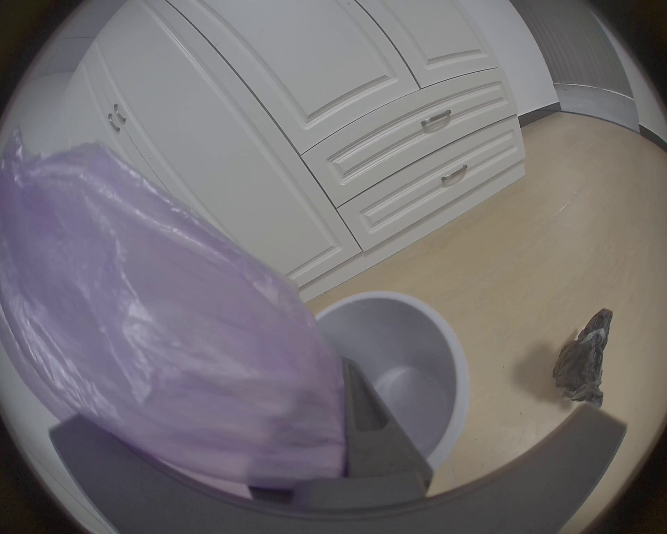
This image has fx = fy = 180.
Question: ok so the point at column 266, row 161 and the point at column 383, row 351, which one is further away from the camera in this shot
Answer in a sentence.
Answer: My answer is the point at column 266, row 161.

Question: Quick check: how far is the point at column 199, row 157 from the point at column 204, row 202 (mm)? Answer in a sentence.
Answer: That's roughly 141 millimetres.

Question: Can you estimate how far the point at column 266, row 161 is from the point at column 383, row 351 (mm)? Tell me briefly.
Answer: 539 millimetres

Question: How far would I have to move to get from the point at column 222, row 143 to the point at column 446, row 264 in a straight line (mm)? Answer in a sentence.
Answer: I get 729 millimetres.

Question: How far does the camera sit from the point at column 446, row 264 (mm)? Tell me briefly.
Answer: About 476 millimetres.

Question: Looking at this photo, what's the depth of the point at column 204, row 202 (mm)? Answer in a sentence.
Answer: Its depth is about 473 millimetres.

